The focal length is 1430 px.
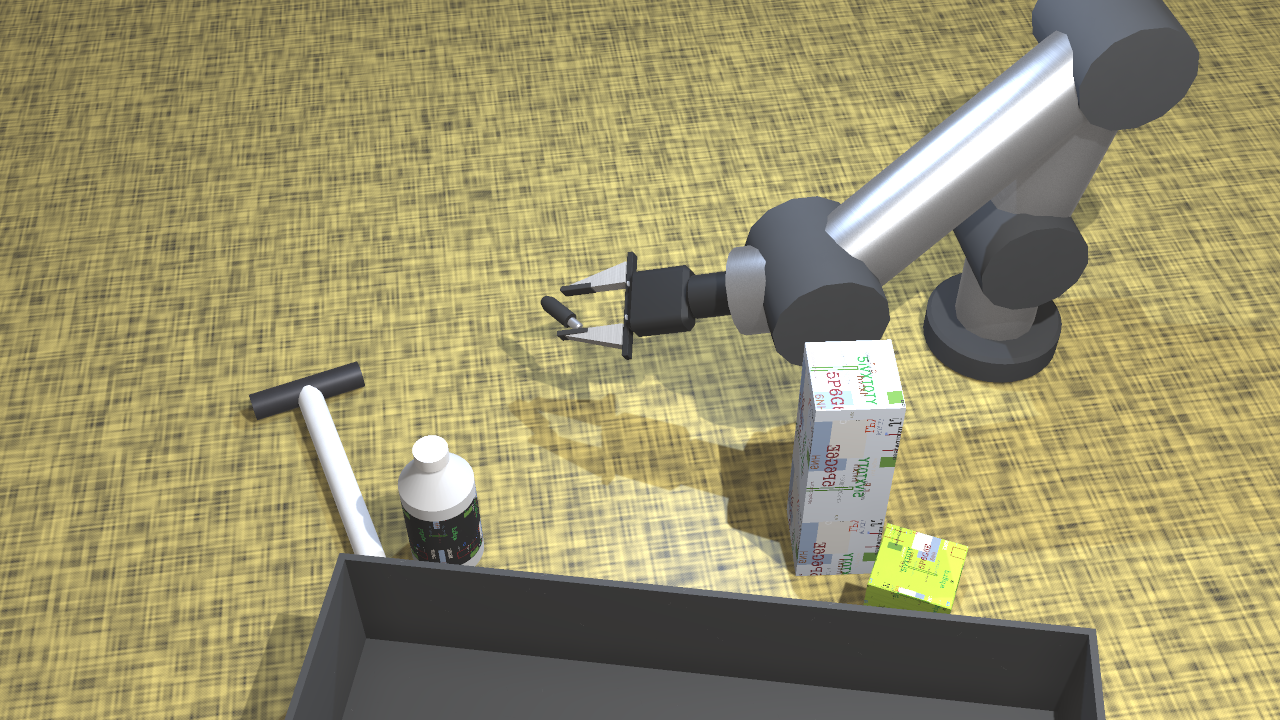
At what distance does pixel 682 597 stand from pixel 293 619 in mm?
362

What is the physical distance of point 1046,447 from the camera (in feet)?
4.53

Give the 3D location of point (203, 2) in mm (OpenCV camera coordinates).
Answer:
(-589, -482, 1926)

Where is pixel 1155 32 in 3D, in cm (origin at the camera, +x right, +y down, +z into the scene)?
(41.8, -26.6, 115.9)

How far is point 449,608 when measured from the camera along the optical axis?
46.68 inches

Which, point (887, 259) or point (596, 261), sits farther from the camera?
point (596, 261)

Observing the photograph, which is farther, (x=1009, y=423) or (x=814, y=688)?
(x=1009, y=423)

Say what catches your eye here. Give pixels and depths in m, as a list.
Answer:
- hammer (327,443): 1.359 m
- plug (560,312): 1.347 m

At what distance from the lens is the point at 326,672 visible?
1129mm

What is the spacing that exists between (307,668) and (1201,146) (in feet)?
3.96

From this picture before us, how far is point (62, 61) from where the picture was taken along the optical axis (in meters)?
1.83

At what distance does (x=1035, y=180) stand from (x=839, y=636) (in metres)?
0.46

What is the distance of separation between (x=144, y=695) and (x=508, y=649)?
30.8 cm

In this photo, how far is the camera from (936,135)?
4.024 ft

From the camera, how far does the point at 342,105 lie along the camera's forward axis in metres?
1.77

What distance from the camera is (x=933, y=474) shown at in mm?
1360

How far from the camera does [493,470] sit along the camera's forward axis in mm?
1368

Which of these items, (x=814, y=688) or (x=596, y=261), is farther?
(x=596, y=261)
